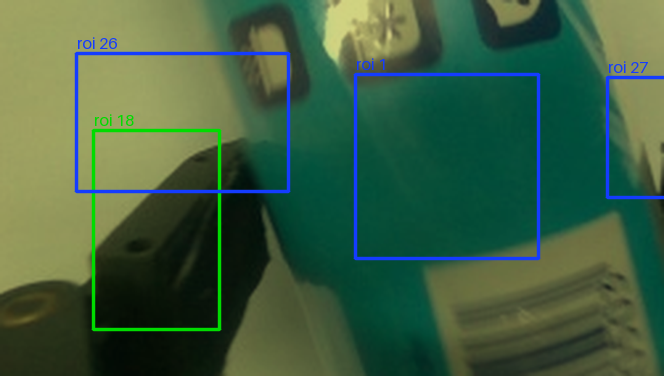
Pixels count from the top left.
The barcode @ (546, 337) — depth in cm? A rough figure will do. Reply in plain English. From the viewpoint of this photo, the barcode @ (546, 337) is 6 cm away.
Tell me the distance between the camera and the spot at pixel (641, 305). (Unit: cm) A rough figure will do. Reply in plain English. The distance between the lens and the spot at pixel (641, 305) is 6 cm.
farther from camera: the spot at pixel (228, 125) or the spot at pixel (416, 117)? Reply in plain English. When the spot at pixel (228, 125) and the spot at pixel (416, 117) are compared by camera distance, the farther is the spot at pixel (228, 125).
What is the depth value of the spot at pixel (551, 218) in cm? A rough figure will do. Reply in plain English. The depth of the spot at pixel (551, 218) is 6 cm.
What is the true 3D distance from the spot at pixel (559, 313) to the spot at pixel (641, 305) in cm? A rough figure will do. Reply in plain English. The 3D distance between the spot at pixel (559, 313) and the spot at pixel (641, 305) comes to 1 cm.
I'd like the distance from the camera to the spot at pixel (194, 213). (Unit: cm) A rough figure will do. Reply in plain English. From where the picture was taken, the spot at pixel (194, 213) is about 8 cm away.
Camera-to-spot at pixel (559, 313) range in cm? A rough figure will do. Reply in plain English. From where the picture was taken, the spot at pixel (559, 313) is about 6 cm away.
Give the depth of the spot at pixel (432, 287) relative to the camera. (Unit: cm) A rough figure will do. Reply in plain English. Relative to the camera, the spot at pixel (432, 287) sits at a depth of 7 cm.
